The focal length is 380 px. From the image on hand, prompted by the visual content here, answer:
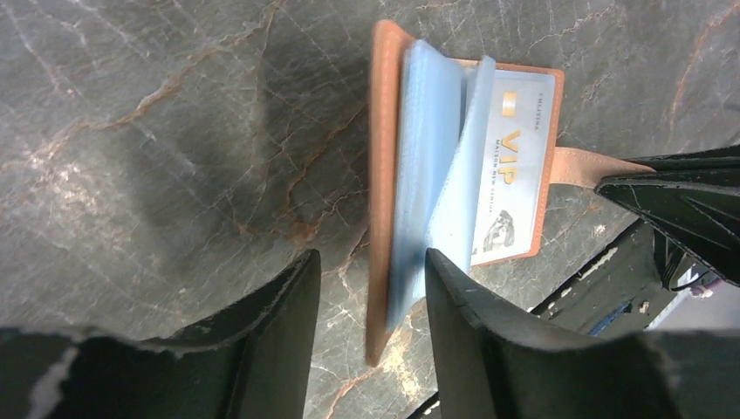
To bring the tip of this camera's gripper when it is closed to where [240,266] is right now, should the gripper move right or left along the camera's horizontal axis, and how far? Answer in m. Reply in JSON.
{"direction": "left", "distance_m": 0.051}

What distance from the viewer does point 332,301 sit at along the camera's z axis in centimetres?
17.2

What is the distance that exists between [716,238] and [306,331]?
0.204 m

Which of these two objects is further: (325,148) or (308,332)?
(325,148)

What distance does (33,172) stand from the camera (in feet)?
0.359

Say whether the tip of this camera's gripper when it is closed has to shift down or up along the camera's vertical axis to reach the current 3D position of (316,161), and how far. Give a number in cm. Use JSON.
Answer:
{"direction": "up", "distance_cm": 3.8}

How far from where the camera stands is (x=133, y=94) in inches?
4.59

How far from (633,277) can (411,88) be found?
0.972 ft

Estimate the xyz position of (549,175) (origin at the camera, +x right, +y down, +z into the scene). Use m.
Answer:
(0.094, -0.019, 0.205)

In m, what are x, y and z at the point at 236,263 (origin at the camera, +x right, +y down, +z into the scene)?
(-0.054, 0.020, 0.146)

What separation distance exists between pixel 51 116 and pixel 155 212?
3.9cm

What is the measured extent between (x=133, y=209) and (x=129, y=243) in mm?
12

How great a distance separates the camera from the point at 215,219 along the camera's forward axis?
13.8 centimetres

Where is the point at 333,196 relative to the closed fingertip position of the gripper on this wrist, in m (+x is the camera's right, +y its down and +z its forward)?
(-0.016, -0.024, 0.010)

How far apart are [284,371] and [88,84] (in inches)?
3.98

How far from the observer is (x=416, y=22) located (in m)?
0.158

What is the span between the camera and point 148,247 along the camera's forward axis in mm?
129

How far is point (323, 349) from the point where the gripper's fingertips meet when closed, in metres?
0.058

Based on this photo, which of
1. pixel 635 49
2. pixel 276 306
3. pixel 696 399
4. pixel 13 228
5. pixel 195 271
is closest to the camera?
pixel 696 399

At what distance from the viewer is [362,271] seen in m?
0.177

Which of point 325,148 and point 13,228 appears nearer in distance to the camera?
point 13,228

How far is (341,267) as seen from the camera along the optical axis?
0.557 ft

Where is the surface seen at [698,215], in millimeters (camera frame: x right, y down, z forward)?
(157, 2, 182)

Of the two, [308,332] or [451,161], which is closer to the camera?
[308,332]

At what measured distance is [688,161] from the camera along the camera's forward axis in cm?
17.7

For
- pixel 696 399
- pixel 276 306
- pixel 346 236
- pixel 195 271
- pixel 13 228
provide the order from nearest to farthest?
pixel 696 399, pixel 276 306, pixel 13 228, pixel 195 271, pixel 346 236

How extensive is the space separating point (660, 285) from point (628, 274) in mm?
61
